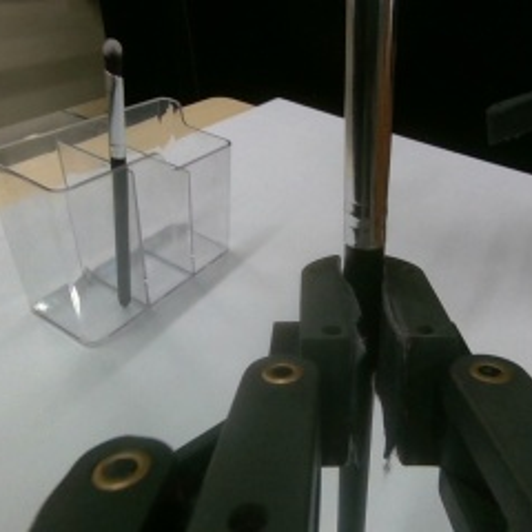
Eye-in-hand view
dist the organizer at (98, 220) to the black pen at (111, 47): 8 cm
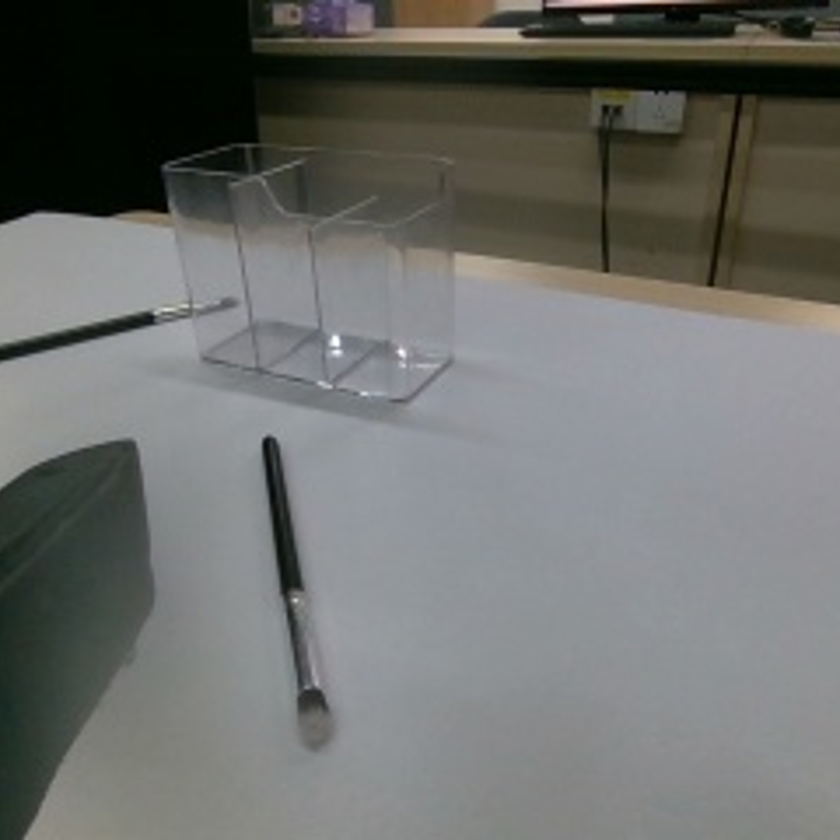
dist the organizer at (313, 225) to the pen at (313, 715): 21 cm
